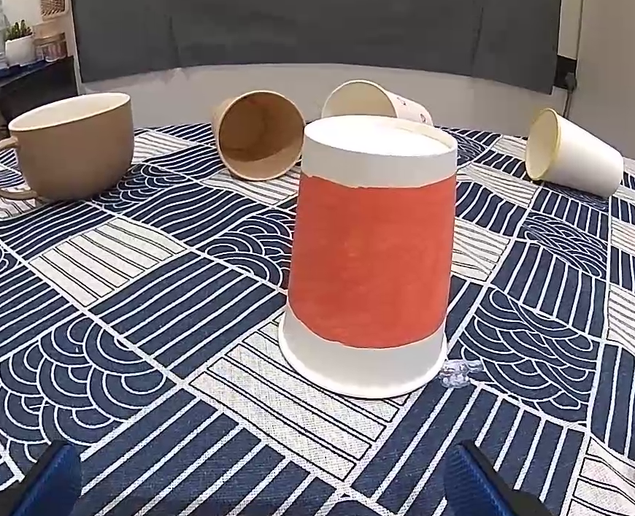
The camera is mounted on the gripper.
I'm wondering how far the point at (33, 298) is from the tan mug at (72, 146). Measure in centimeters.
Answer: It comes to 12.3 centimeters.
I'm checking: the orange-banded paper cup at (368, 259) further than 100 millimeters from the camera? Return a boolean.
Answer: True
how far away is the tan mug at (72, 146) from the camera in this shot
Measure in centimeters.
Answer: It's about 27.3 centimeters away.
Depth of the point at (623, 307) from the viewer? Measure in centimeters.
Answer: Roughly 23.7 centimeters.
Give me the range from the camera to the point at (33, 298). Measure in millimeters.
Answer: The depth is 204 millimeters.
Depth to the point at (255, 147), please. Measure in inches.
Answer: Roughly 14.3 inches from the viewpoint.
